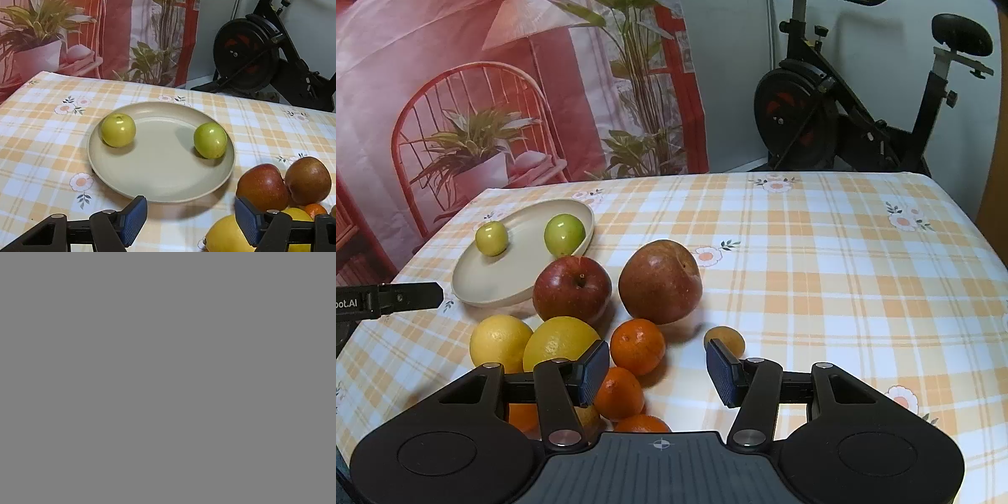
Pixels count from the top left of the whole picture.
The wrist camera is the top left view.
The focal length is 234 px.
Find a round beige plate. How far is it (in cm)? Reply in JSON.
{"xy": [120, 181], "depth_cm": 27.2}
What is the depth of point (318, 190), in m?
0.26
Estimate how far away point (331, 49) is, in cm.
116.0
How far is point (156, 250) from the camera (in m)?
0.22
